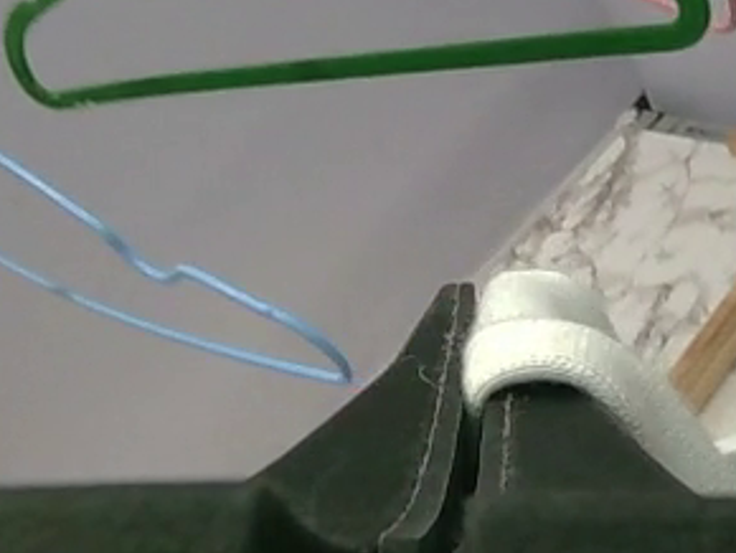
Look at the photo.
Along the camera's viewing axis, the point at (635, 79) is 40.7 in out.
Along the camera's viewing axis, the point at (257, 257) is 33.4 in out.
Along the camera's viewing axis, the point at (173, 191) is 31.4 in out.
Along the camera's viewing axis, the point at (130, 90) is 29.6 in out.
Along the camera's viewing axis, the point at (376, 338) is 36.6 in out.
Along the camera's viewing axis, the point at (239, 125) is 31.9 in out.
